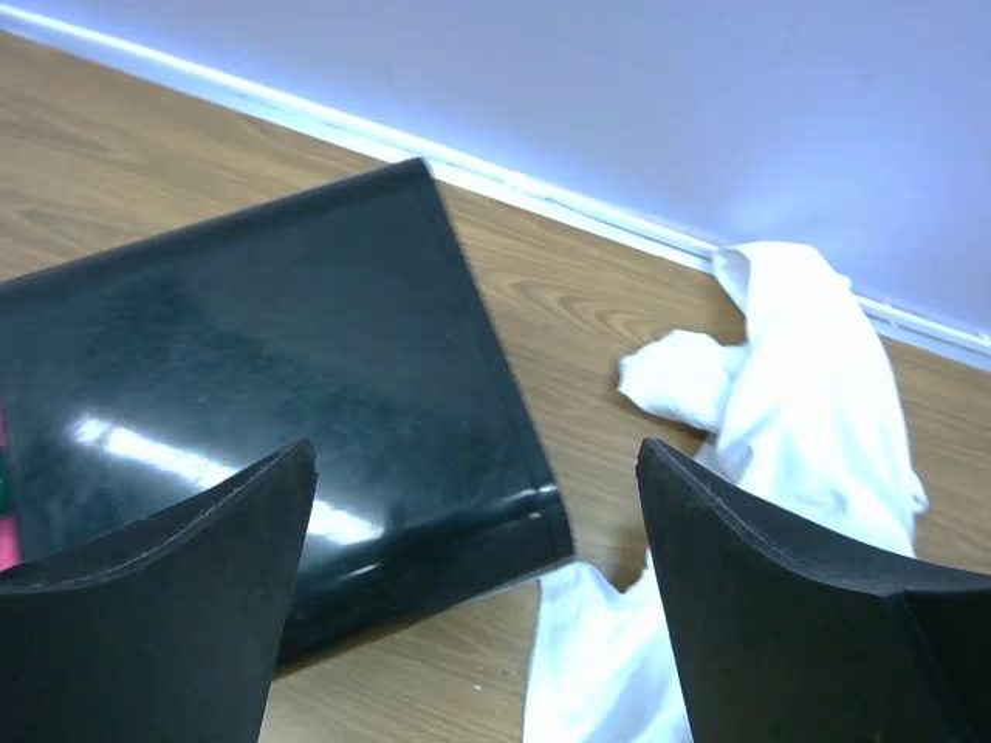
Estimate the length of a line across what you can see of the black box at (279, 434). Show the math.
Actual span ≈ 18.5 cm
Opposite edges: (13, 514), (508, 366)
Span in pixels = sqrt((508 - 13)^2 + (514 - 366)^2) = 517 px
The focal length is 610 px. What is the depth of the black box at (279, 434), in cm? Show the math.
Depth = focal length * actual span / span in pixels = 610 * 18.5 / 517 = 21.8 cm
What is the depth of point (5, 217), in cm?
45.7
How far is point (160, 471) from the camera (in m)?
0.218
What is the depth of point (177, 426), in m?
0.223
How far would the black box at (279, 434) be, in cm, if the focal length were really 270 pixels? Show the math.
Depth = focal length * actual span / span in pixels = 270 * 18.5 / 517 = 9.7 cm
